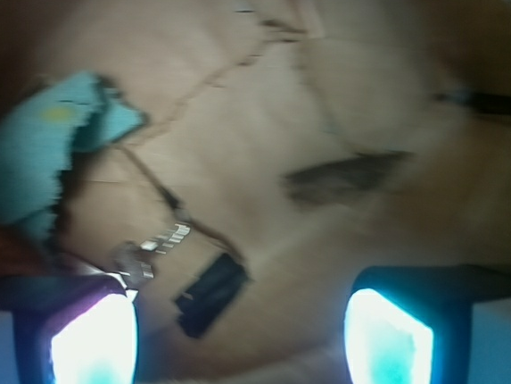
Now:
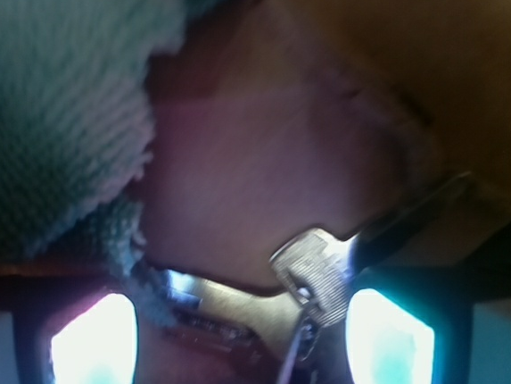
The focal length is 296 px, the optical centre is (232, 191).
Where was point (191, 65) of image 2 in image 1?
[87, 167]
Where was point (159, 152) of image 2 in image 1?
[70, 198]
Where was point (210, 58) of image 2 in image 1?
[95, 166]
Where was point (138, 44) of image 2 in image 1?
[57, 167]
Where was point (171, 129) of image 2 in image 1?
[76, 190]
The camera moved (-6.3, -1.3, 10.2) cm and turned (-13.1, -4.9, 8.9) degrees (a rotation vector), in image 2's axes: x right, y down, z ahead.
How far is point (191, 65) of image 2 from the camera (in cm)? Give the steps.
Match in image 1: (87, 167)
Lens distortion: small
Without the rotation = (87, 167) rotated by (13.1, 4.9, -8.9) degrees = (105, 120)
Parallax in x = 105 - 191 = -86 px
Pixels from centre = 105 - 232 = -127 px
Depth = (focal length * move right - pixels from centre * move ahead) / parallax = (296 * (-6.3) - (-127) * 10.2) / (-86) = (-1864.8 - (-1295.4)) / (-86) = -569.4 / (-86) = 6.6 cm
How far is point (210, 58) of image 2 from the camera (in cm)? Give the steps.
Match in image 1: (95, 166)
Lens distortion: small
Without the rotation = (95, 166) rotated by (13.1, 4.9, -8.9) degrees = (113, 118)
Parallax in x = 113 - 210 = -97 px
Pixels from centre = 113 - 232 = -119 px
Depth = (focal length * move right - pixels from centre * move ahead) / parallax = (296 * (-6.3) - (-119) * 10.2) / (-97) = (-1864.8 - (-1213.8)) / (-97) = -651 / (-97) = 6.7 cm
